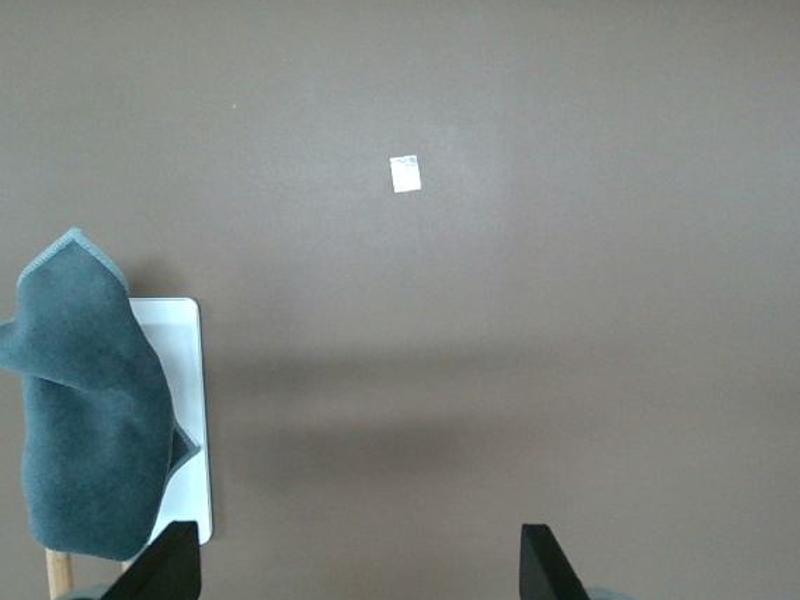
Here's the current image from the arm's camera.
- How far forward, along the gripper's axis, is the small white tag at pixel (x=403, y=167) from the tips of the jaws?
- Around 13.4 in forward.
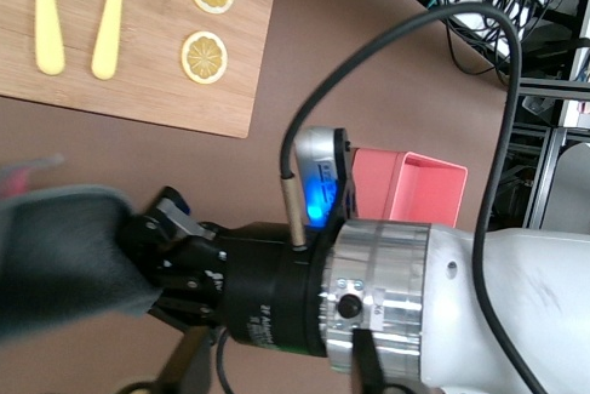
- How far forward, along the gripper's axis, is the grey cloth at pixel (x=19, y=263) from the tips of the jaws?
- Around 4.4 in forward.
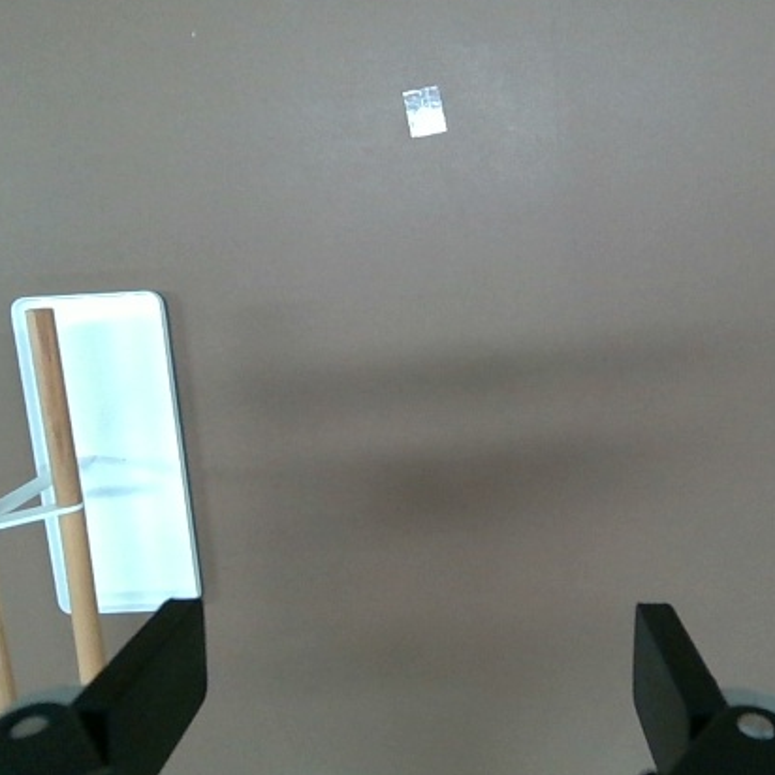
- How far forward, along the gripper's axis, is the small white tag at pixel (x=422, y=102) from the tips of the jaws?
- Around 13.4 in forward.
